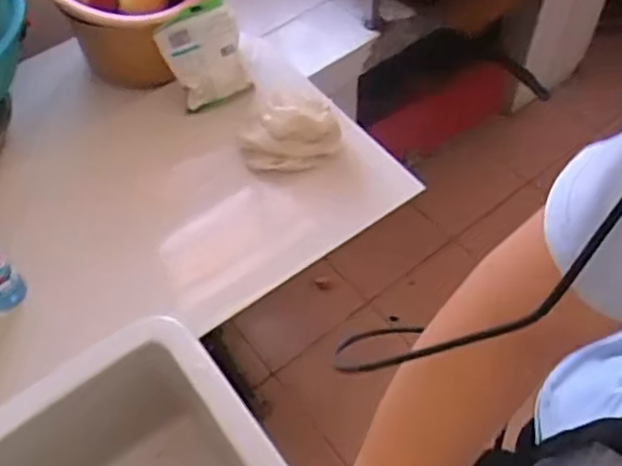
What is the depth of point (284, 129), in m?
0.844
